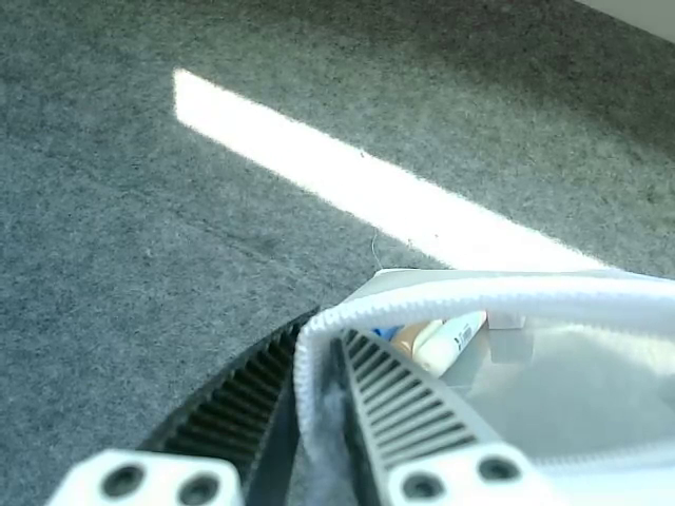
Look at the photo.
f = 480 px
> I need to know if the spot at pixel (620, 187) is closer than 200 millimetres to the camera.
nope
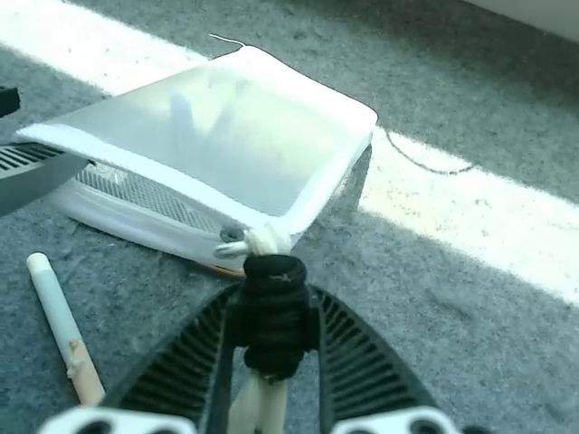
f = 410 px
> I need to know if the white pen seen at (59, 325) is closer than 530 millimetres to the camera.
yep
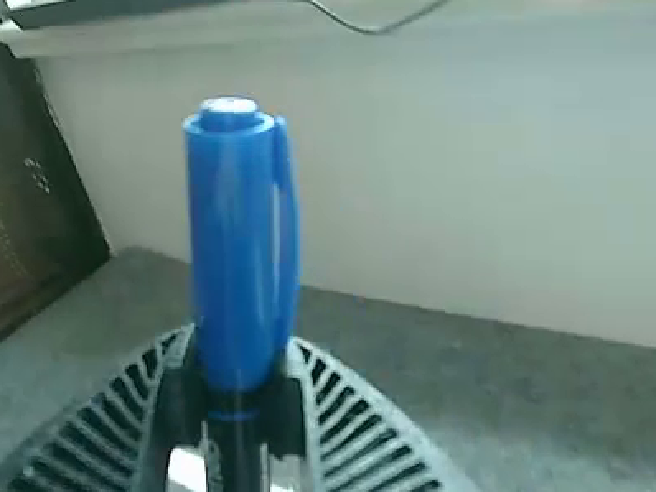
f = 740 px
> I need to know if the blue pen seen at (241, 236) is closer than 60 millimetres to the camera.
nope
